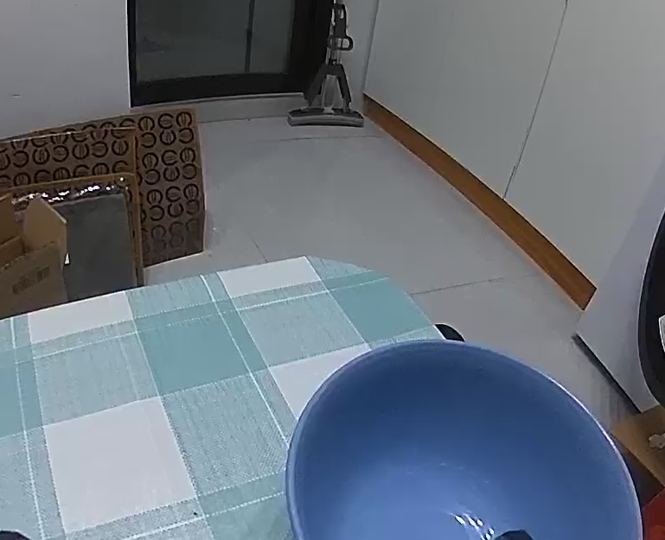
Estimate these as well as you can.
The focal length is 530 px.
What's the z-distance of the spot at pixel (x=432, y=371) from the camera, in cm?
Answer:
26.3 centimeters or so.
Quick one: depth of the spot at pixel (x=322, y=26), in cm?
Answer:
It's about 168.8 centimeters away.
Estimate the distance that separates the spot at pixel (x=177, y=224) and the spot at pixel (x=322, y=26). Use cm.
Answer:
About 101.3 centimeters, straight-line.
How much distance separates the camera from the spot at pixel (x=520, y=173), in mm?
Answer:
Its depth is about 1356 millimeters.
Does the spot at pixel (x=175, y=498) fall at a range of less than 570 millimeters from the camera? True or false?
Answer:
True
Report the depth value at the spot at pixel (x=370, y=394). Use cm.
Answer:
About 24.9 centimeters from the camera.
